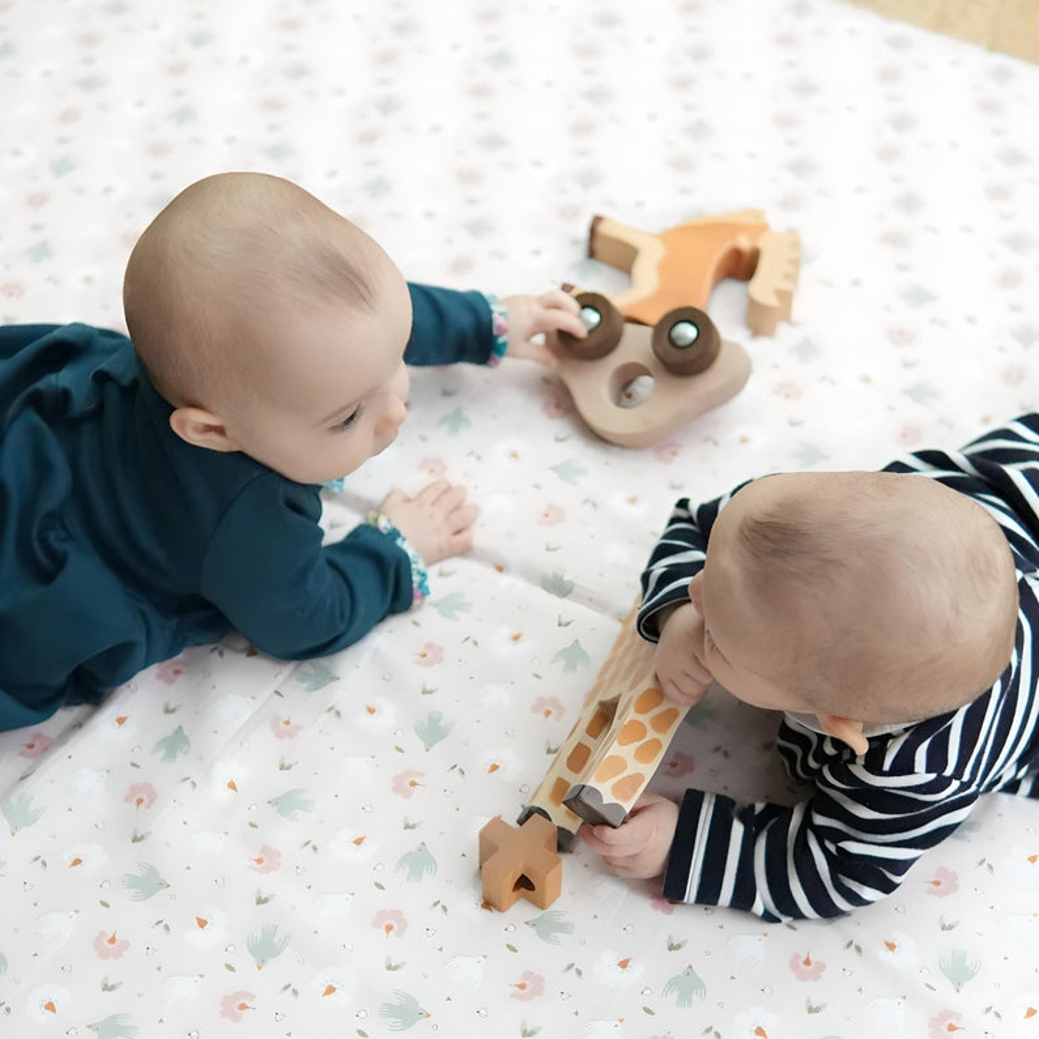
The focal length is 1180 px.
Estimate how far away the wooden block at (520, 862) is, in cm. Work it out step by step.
Edge pixels: (538, 814), (538, 908)
Physical size ≈ 6.9 cm
Size in the image = 908 - 814 = 94 px
Depth = focal length × physical size / size in the image = 1180 × 6.9 / 94 = 86.6 cm
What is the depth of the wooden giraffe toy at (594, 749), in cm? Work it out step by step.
Edge pixels: (653, 653), (483, 903)
Physical size ≈ 22.2 cm
Size in the image = √((653 - 483)² + (903 - 653)²) = 302 px
Depth = focal length × physical size / size in the image = 1180 × 22.2 / 302 = 86.7 cm
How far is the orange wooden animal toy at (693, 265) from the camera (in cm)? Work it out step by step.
Edge pixels: (589, 257), (800, 257)
Physical size ≈ 22.2 cm
Size in the image = 800 - 589 = 211 px
Depth = focal length × physical size / size in the image = 1180 × 22.2 / 211 = 124.2 cm
